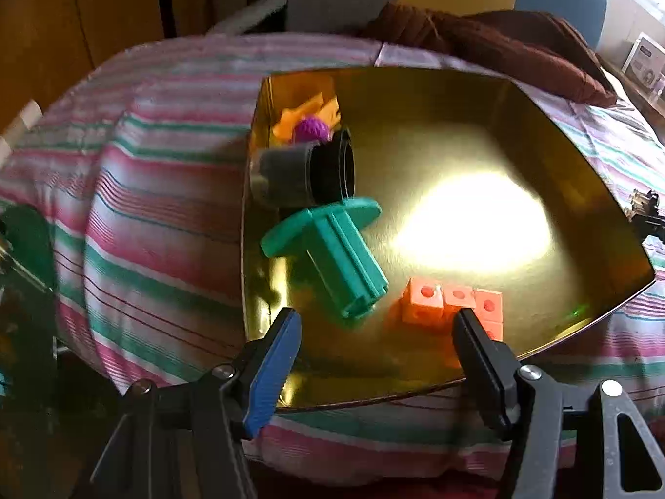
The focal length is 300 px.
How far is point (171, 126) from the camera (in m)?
0.278
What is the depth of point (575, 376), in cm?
16.3
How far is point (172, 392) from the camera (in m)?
0.062
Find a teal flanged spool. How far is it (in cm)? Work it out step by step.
Position in the image: (334, 253)
Edges: (300, 211), (388, 285)
Span in pixels = √((388 - 300)² + (285 - 211)²) = 115 px
Actual span ≈ 6.2 cm
Distance from the camera = focal length · actual span / span in pixels = 300 · 6.2 / 115 = 16.2 cm
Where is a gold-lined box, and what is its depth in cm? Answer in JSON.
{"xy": [550, 128], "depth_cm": 25.5}
